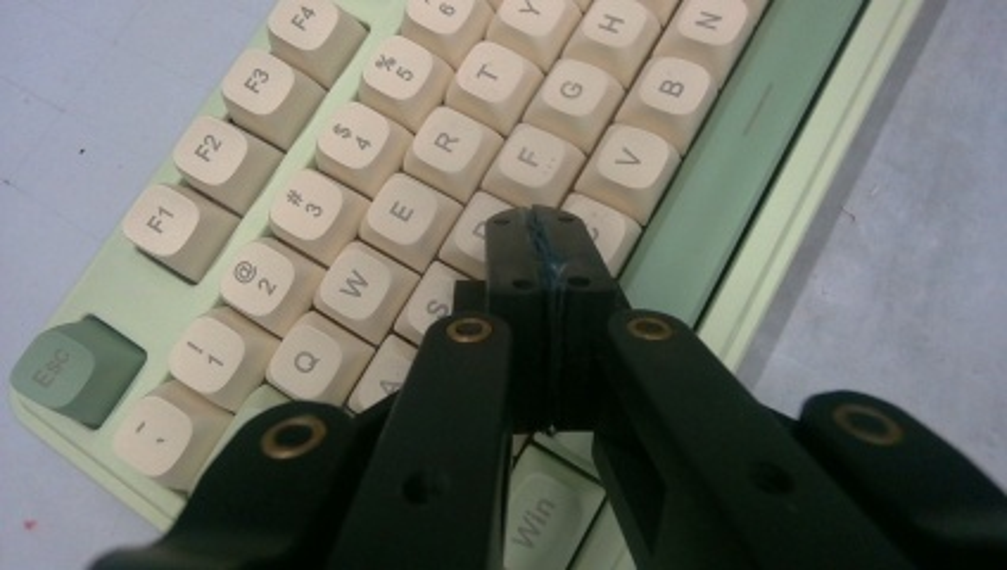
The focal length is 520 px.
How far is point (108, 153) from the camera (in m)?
0.17
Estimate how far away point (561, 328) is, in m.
0.08
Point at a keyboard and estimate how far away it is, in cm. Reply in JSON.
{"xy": [393, 179], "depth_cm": 11.4}
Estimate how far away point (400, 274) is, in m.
0.11
